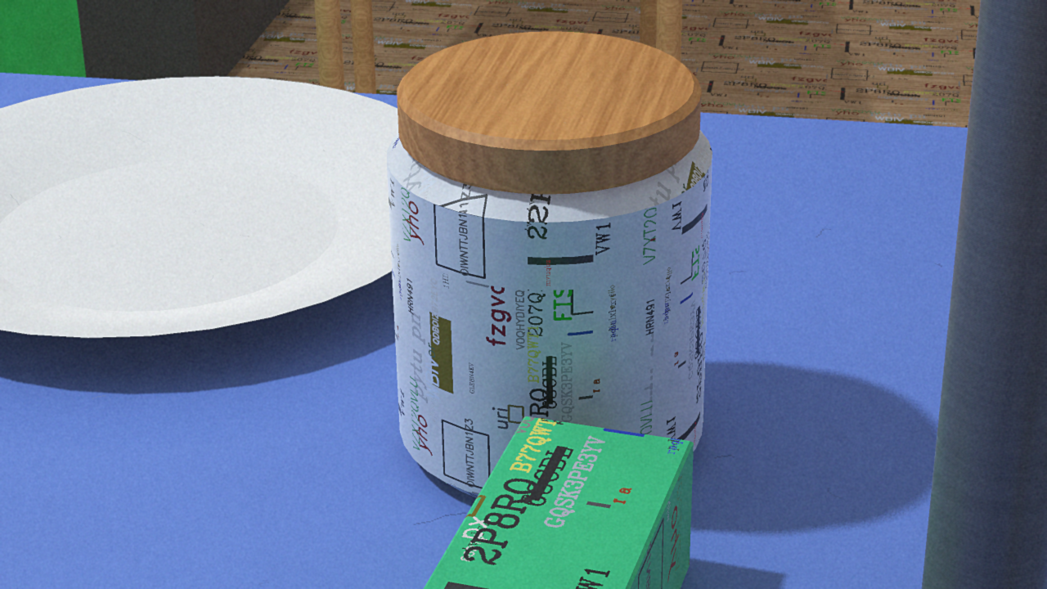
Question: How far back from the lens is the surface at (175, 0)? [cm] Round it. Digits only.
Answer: 267

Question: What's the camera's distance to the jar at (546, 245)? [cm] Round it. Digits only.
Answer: 50

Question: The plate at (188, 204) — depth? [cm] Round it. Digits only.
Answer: 71

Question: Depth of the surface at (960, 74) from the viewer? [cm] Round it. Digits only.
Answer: 281

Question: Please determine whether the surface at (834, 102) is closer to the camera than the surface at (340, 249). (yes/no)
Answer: No

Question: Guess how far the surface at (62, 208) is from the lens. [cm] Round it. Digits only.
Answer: 71

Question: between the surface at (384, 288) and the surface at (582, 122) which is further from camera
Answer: surface at (384, 288)

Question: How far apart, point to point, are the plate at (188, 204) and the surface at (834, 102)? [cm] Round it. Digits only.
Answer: 210

